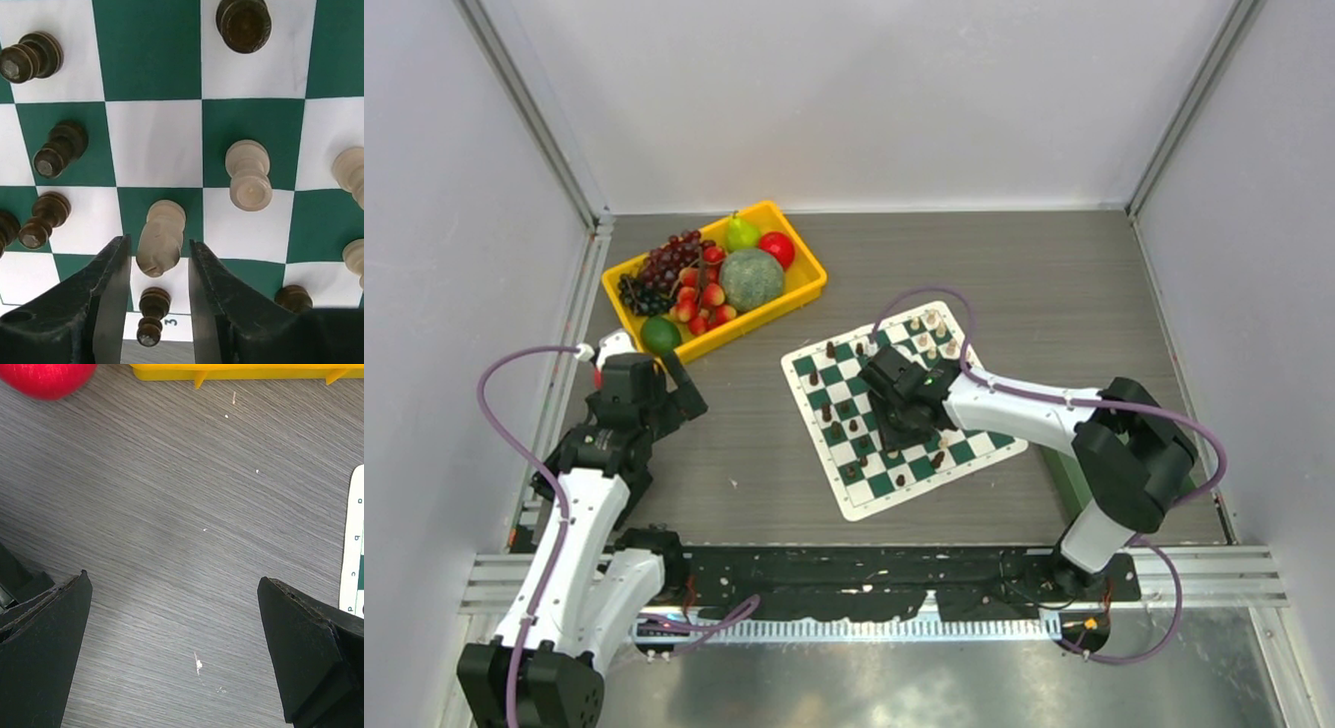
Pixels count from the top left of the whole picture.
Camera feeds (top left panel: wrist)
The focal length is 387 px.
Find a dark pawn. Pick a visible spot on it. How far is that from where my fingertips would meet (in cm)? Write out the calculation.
Where the fingertips would meet: at (157, 249), depth ≈ 14.9 cm
Dark pawn: at (152, 315), depth ≈ 18.2 cm
Ahead = object depth − fingertip depth = 18.2 − 14.9 = 3.3 cm
Right of the fingertips ≈ -0.3 cm
Down from the fingertips ≈ 3.5 cm
Distance = √(ahead² + right² + down²) = √(3.3² + (-0.3)² + 3.5²) = 4.8 cm
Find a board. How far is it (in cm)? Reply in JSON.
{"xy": [144, 46], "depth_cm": 13.6}
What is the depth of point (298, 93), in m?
0.14
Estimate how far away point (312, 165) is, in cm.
15.0
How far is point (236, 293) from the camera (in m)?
0.09
